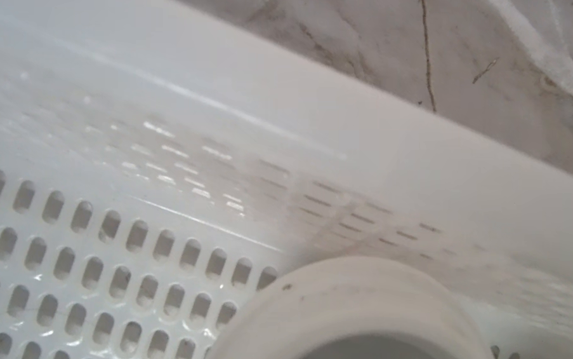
Q: Check: the point at <510, 72> nearer than 100 millimetres to camera?
[A] Yes
[B] No
A: B
Q: the camera and the point at <530, 99> more than 300 millimetres apart?
[A] Yes
[B] No
A: B
Q: What's the camera depth reading for the point at <421, 84>?
[A] 164 millimetres
[B] 77 millimetres
A: A
Q: What's the z-distance of the point at <73, 203> from the camera?
[A] 95 millimetres
[B] 162 millimetres
[C] 56 millimetres
A: B
Q: How far are the point at <510, 72> and the point at <530, 99> from each other?
A: 14 millimetres
Q: Find the depth of the point at <44, 296>.
[A] 34 millimetres
[B] 75 millimetres
[C] 164 millimetres
A: C
Q: Give an estimate of the distance between the point at <526, 87> and the point at <421, 84>.
[A] 46 millimetres
[B] 71 millimetres
A: A
Q: What's the depth of the point at <526, 87> in this frame?
[A] 492 millimetres
[B] 283 millimetres
[C] 163 millimetres
[D] 94 millimetres
A: C
